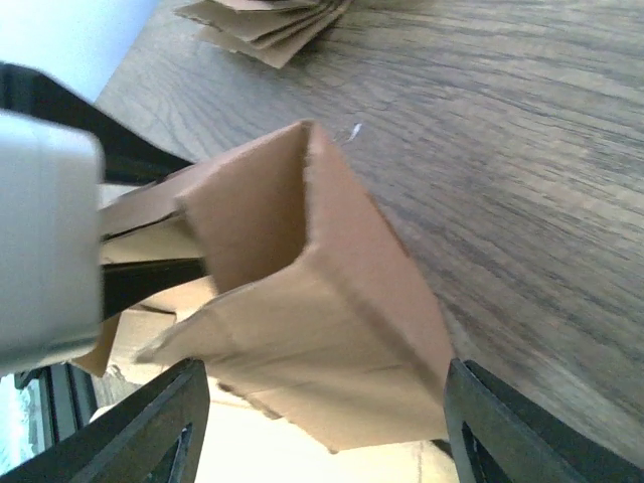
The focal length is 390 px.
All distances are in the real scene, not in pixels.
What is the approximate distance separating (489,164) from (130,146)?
0.142 m

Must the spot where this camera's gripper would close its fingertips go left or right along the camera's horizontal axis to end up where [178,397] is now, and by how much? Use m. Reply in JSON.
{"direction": "left", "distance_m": 0.030}

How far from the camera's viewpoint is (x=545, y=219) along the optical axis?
14.7cm

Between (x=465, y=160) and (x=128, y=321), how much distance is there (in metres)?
0.224

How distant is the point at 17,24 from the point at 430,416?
0.706 m

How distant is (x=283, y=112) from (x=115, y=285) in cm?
18.5

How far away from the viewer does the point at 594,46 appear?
15.9 centimetres

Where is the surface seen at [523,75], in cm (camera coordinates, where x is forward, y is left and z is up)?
(17.3, -9.1, 7.4)

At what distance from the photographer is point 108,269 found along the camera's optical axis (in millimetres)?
126

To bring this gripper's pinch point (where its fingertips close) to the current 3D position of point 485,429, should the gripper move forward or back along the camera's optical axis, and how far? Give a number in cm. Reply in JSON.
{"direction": "back", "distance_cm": 2.3}

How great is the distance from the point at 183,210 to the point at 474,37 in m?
0.184

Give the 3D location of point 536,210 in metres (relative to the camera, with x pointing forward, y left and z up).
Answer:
(0.150, -0.083, 0.012)

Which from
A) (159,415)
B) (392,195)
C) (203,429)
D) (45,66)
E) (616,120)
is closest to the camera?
(159,415)

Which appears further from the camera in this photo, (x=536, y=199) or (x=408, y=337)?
(x=536, y=199)

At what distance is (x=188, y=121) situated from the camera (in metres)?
0.360

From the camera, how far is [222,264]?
0.289 ft

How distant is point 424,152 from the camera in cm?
19.1

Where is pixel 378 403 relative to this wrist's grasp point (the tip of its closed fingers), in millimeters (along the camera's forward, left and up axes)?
(21, -16, -14)

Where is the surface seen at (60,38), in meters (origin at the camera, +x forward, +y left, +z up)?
(0.566, 0.378, 0.295)

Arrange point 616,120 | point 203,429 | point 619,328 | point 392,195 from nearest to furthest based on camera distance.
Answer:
point 203,429
point 619,328
point 616,120
point 392,195

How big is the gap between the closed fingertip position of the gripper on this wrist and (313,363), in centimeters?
0.8

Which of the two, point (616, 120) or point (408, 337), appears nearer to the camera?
point (408, 337)

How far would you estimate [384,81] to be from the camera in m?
0.225

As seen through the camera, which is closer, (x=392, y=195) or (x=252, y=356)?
(x=252, y=356)

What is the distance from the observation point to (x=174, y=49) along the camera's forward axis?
45.2 centimetres

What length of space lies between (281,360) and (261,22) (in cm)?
24.5

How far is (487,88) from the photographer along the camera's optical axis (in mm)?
182
